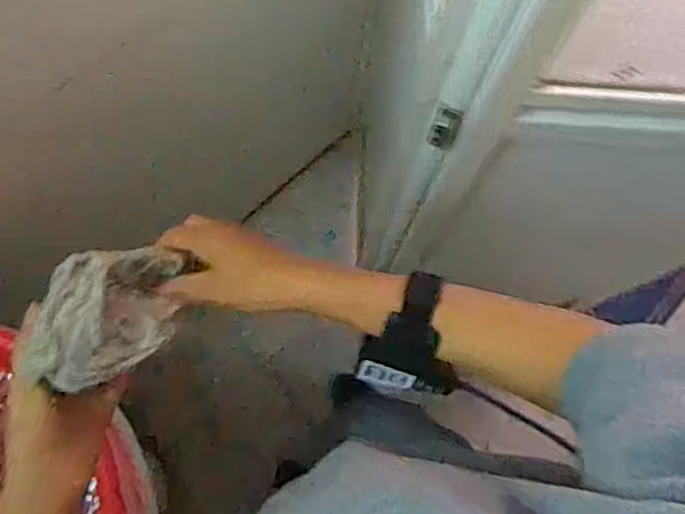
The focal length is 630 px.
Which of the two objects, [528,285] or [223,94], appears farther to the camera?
[528,285]

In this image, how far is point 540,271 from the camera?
1428mm

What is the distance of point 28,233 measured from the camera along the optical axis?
964mm

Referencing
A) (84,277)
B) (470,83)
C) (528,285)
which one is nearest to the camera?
(84,277)

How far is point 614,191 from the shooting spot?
1.283m

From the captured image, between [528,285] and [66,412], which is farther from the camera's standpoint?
[528,285]

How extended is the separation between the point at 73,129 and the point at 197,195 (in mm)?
370

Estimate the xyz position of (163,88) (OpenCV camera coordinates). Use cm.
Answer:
(-33.1, -31.0, 109.9)

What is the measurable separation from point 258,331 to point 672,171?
2.934 ft

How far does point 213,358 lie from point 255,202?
1.223 ft

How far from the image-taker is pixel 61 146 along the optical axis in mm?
967

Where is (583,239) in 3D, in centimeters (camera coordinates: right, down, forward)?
(48.7, -4.6, 135.7)

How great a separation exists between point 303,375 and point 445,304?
1.091 metres

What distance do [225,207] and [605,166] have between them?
31.06 inches

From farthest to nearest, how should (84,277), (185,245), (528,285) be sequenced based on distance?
(528,285) → (185,245) → (84,277)

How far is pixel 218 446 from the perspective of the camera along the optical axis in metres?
1.451

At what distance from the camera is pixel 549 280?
142.5 centimetres

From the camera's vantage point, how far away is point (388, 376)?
1.580 feet

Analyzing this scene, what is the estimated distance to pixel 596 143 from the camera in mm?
1260

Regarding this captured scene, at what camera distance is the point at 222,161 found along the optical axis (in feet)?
4.380

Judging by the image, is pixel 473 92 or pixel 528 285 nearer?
pixel 473 92

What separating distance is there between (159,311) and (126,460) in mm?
279

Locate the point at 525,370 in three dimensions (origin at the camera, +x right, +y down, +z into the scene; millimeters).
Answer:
(108, 65, 408)
